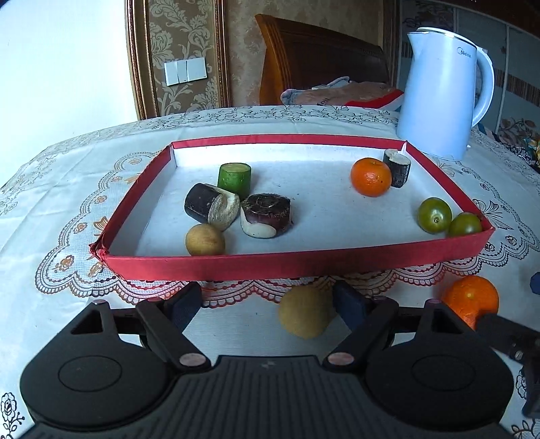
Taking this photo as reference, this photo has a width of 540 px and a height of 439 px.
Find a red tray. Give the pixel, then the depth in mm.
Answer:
(297, 261), 154 mm

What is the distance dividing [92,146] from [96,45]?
46.6 cm

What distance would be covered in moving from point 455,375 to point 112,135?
0.64m

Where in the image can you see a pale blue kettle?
[442, 94]

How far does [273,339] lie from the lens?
0.14 meters

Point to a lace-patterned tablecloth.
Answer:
(60, 209)

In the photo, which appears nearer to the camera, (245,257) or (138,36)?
(245,257)

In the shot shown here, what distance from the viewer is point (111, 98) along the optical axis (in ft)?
2.15

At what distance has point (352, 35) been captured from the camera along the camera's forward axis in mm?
1562

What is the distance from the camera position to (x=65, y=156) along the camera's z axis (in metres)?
0.41

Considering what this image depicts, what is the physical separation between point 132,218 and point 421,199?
0.29 m

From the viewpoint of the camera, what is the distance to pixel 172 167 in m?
0.29

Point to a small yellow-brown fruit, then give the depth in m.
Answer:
(205, 239), 0.167 m

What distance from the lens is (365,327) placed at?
0.07 meters

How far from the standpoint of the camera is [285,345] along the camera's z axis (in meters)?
0.13

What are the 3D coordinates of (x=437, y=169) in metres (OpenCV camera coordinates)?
(0.198, -0.064, 0.241)

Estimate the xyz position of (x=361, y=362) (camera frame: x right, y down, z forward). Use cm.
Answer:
(2.7, 3.9, 6.0)

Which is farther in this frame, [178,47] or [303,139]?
[178,47]

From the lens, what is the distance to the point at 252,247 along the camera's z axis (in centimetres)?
19.5

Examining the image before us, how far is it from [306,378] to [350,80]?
1.92 metres

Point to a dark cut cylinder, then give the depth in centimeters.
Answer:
(398, 168), 24.9 centimeters
